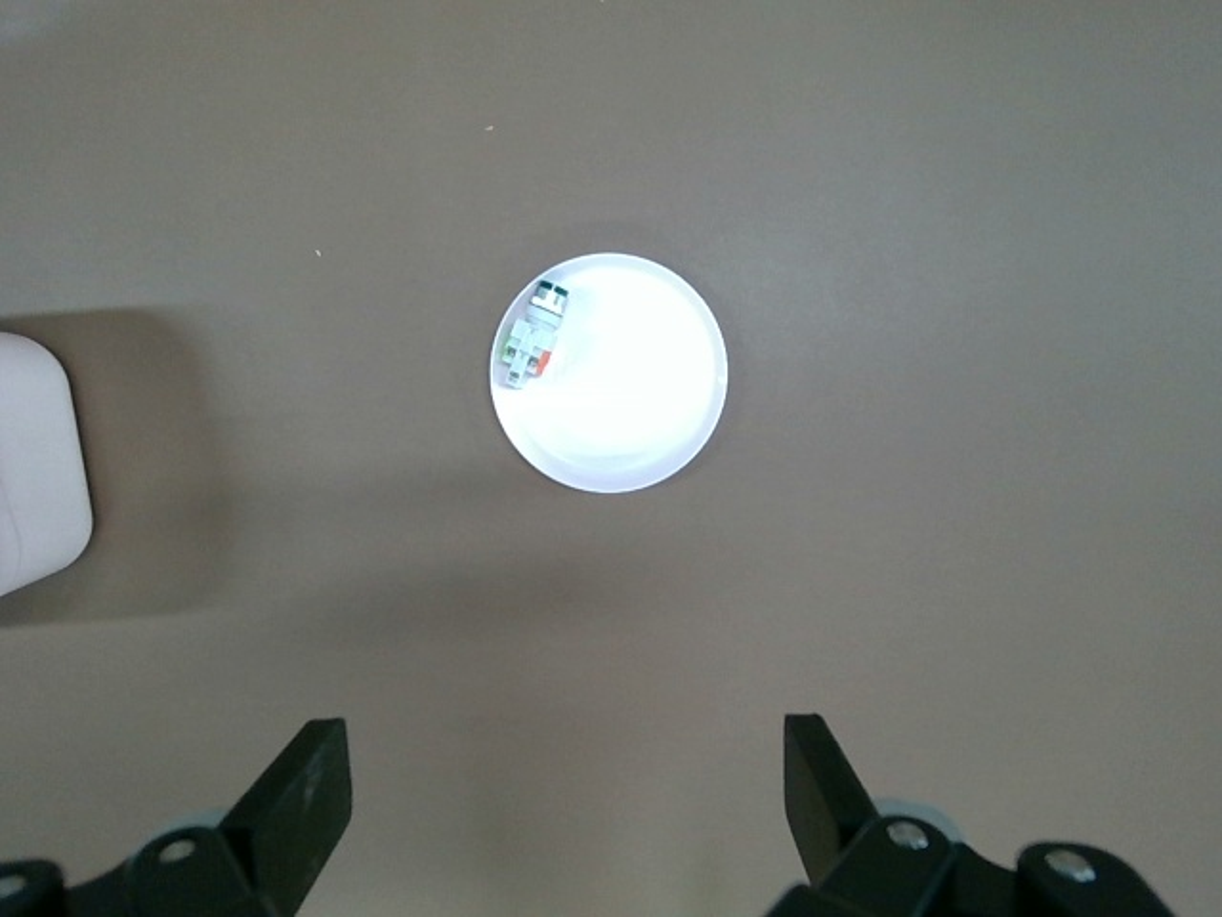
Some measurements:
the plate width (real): 7.3 inches
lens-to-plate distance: 23.3 inches
